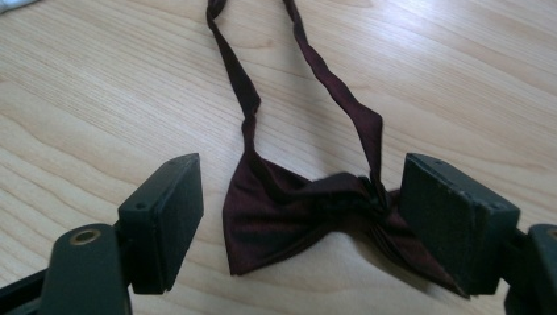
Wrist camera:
camera to the point at (378, 248) distance pls
Report lengths in cm. Answer: 14.3 cm
In this image, which is closer: the point at (179, 181) or the point at (78, 79)? Answer: the point at (179, 181)
Could you check if the point at (314, 273) is closer to the camera than 30 cm? Write 1 for yes and 0 for no. Answer: 1
From this vantage point, how far off is the point at (246, 96) in cm? Answer: 16.3 cm
Which object, the point at (244, 222) or the point at (497, 30), has more distance to the camera? Answer: the point at (497, 30)
